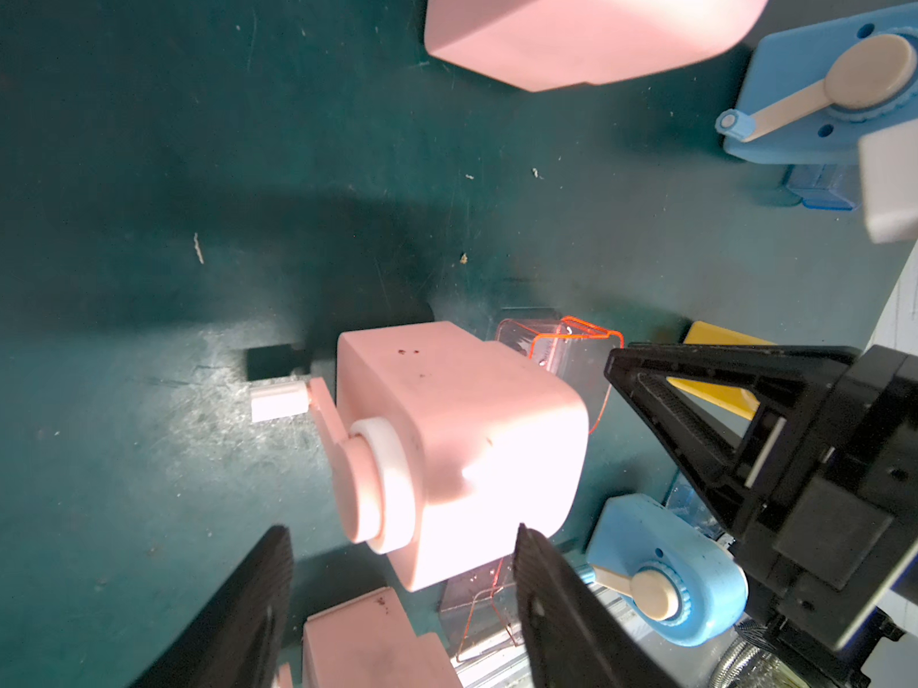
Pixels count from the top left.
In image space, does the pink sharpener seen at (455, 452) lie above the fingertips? yes
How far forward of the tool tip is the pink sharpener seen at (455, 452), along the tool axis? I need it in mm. roughly 13 mm
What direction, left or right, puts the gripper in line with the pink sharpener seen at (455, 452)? right
